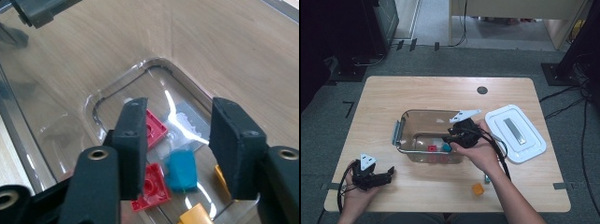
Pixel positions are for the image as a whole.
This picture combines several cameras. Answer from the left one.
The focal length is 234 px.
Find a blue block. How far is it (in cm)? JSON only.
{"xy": [180, 170], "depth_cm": 21.1}
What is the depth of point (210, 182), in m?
0.213
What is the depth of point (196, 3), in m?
0.196
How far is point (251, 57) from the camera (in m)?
0.180
